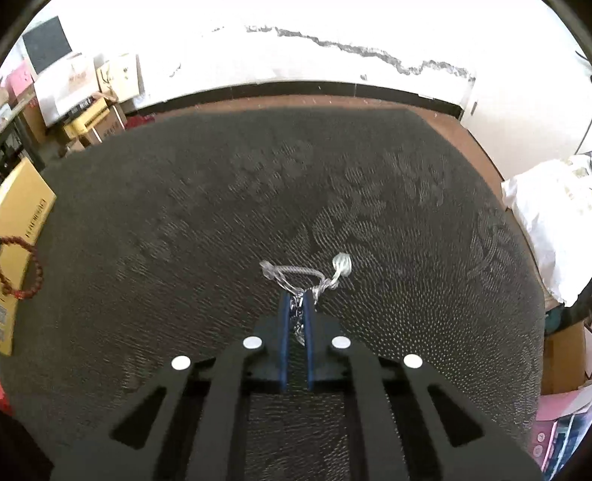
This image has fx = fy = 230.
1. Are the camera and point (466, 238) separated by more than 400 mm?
Nope.
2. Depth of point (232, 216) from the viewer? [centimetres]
18.4 cm, roughly.
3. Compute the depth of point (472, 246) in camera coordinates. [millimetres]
Around 161 mm.
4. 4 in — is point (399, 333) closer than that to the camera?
Nope.
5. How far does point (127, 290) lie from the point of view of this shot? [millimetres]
Estimated at 150 mm.
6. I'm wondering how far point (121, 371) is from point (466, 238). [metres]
The distance is about 0.307 m.
